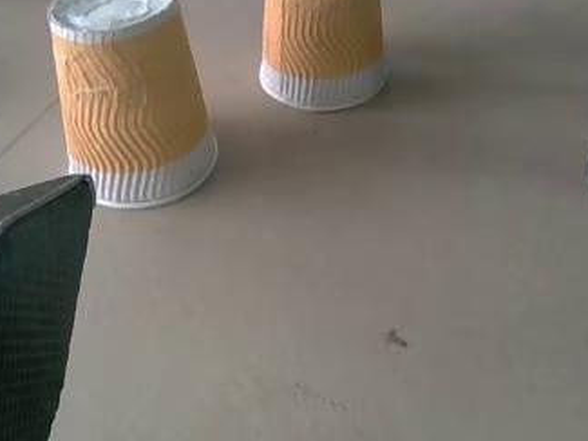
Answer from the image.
[request] Identify whichever of the point at (299, 226) and the point at (180, 358) lies farther from the camera.
1: the point at (299, 226)
2: the point at (180, 358)
[reply] 1: the point at (299, 226)
[request] In this image, which is closer: the point at (152, 121) or the point at (507, 365)?
1: the point at (152, 121)
2: the point at (507, 365)
[reply] 2: the point at (507, 365)
[request] How far are the point at (310, 436) and the point at (507, 365) from each other?
1: 7 centimetres
2: 4 centimetres
[reply] 1: 7 centimetres
[request] How far back from the lens is the point at (310, 436)?
1: 23 centimetres
2: 52 centimetres
[reply] 1: 23 centimetres
[request] How far is the point at (227, 427) from me, looking through this camera?
1: 6 centimetres
2: 24 centimetres
3: 3 centimetres
4: 12 centimetres
[reply] 2: 24 centimetres
[request] Distance between the point at (152, 121) and the point at (299, 226) please
1: 32 centimetres
2: 4 centimetres
3: 16 centimetres
4: 8 centimetres
[reply] 4: 8 centimetres
